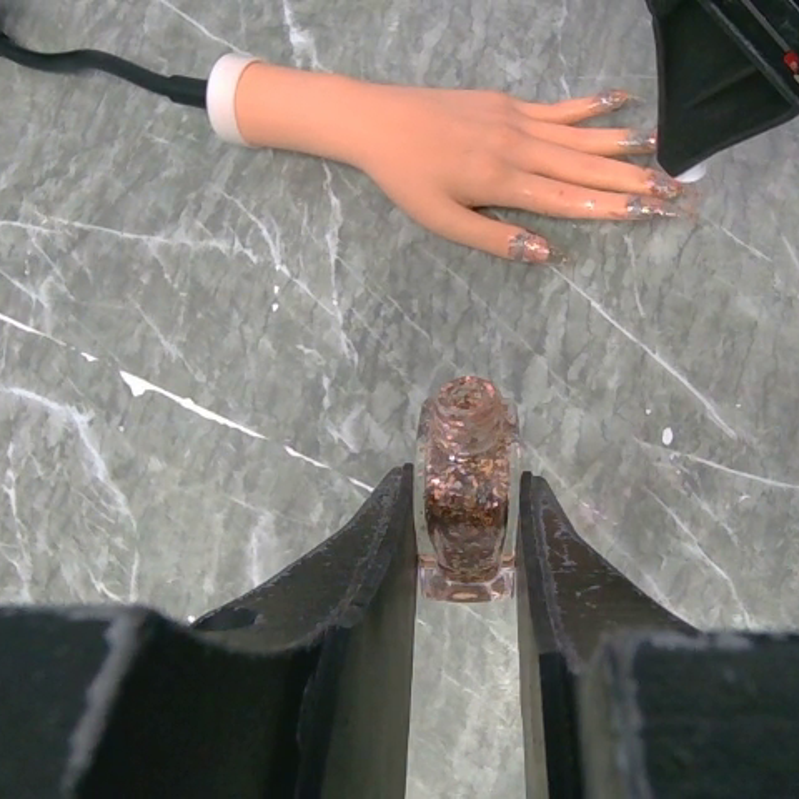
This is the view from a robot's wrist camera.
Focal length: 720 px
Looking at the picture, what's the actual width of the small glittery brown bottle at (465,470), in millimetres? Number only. 19
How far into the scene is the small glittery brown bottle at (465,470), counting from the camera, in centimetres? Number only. 13.3
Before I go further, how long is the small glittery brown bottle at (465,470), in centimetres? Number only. 4.5
